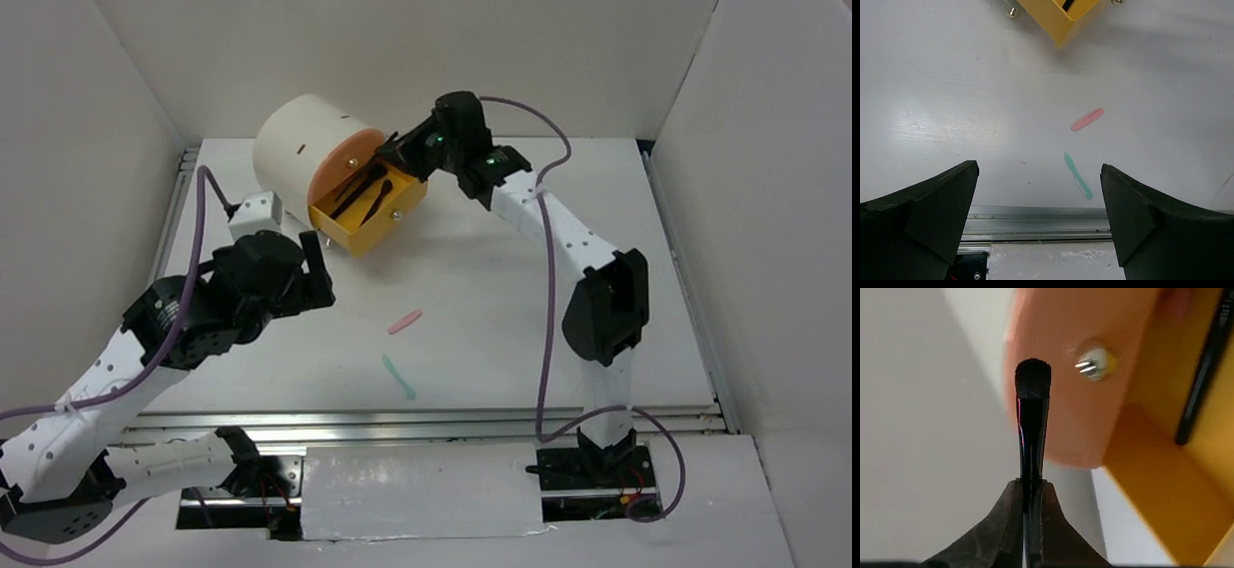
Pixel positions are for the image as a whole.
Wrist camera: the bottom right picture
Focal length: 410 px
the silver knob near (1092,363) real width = 0.02 metres
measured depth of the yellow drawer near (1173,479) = 0.30 metres
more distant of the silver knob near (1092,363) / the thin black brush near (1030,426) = the silver knob
